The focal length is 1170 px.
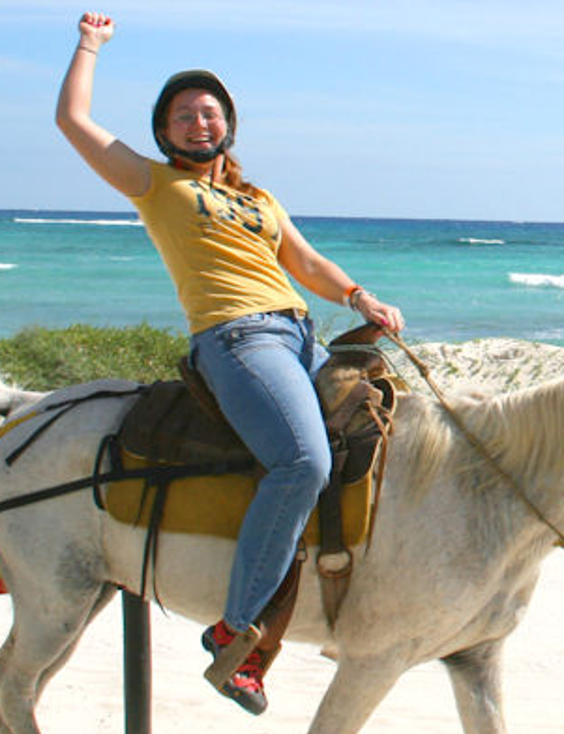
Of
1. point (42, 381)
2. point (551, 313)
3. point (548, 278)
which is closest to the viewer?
point (42, 381)

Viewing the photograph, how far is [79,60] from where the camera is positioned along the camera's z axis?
3914mm

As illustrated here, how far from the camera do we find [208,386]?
380 centimetres

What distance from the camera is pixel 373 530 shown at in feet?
12.1

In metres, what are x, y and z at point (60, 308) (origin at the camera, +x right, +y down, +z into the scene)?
(-6.18, -1.70, 33.71)

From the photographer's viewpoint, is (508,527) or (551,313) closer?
(508,527)

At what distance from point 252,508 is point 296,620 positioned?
1.42 ft

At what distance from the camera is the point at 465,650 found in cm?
382

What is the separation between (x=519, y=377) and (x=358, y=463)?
535 inches

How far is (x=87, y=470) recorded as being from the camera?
4018 millimetres

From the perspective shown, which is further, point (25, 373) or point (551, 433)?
point (25, 373)

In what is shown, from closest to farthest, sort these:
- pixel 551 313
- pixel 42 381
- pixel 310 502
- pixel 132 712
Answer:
1. pixel 310 502
2. pixel 132 712
3. pixel 42 381
4. pixel 551 313

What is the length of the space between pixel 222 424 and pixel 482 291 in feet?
126

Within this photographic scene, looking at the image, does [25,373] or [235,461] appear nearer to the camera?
[235,461]

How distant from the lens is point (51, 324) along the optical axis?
2867cm

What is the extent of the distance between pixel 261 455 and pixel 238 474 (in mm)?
244

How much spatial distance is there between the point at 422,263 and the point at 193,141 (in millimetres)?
51100

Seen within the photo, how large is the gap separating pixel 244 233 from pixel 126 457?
32.3 inches

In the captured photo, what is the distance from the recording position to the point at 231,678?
3568 millimetres

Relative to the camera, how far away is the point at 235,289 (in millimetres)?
3759

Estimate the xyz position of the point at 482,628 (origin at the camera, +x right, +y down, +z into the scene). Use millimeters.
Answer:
(626, 807, 3726)

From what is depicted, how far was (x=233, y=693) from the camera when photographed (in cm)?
359

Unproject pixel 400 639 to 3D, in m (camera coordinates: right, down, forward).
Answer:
(0.36, 0.82, 3.64)
